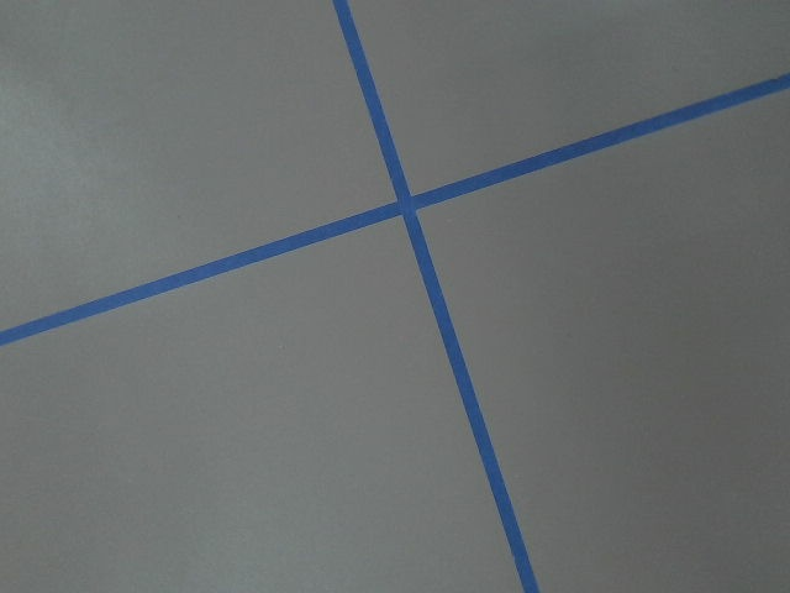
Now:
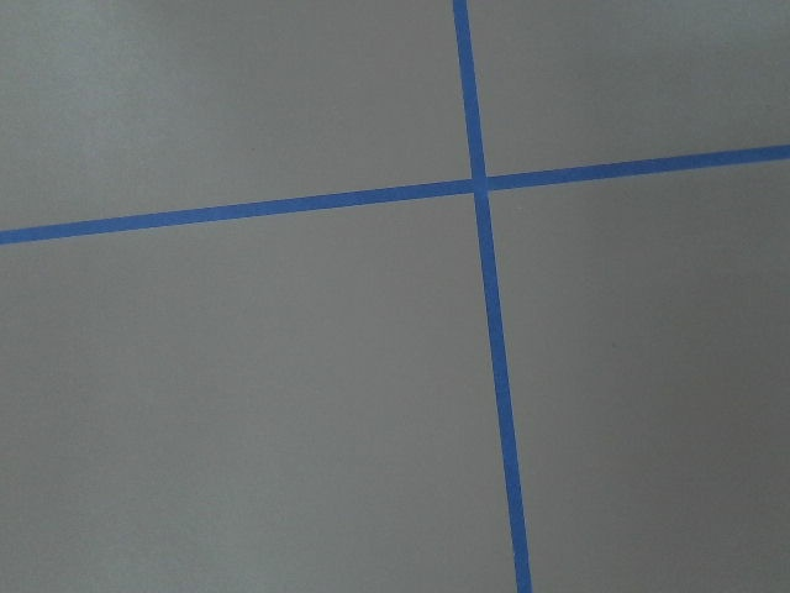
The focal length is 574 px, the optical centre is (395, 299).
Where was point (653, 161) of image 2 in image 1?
[571, 146]
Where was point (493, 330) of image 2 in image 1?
[448, 345]
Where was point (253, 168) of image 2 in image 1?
[183, 235]
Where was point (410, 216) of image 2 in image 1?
[345, 251]
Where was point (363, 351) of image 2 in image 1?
[327, 392]
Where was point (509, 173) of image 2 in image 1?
[432, 188]
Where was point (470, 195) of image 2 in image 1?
[399, 218]
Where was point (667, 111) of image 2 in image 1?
[575, 94]
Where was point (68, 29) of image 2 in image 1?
out of view
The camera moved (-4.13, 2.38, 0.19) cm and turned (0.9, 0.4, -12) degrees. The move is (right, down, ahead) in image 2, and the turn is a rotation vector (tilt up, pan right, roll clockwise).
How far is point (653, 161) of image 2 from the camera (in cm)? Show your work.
Match in image 1: (571, 146)
Lens distortion: small
Corrected for the turn = (571, 146) rotated by (-0.9, -0.4, 12) degrees = (593, 195)
Shift in x = 593 - 653 = -60 px
Pixels from centre = 593 - 395 = 198 px
Depth = (focal length * move right - pixels from centre * move ahead) / shift = (574 * (-4.13) - 198 * 0.19) / (-60) = (-2370.62 - 37.62) / (-60) = -2408.24 / (-60) = 40.1 cm
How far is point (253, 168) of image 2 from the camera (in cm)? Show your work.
Match in image 1: (183, 235)
Lens distortion: small
Corrected for the turn = (183, 235) rotated by (-0.9, -0.4, 12) degrees = (196, 201)
Shift in x = 196 - 253 = -57 px
Pixels from centre = 196 - 395 = -199 px
Depth = (focal length * move right - pixels from centre * move ahead) / shift = (574 * (-4.13) - (-199) * 0.19) / (-57) = (-2370.62 - (-37.81)) / (-57) = -2332.81 / (-57) = 40.9 cm
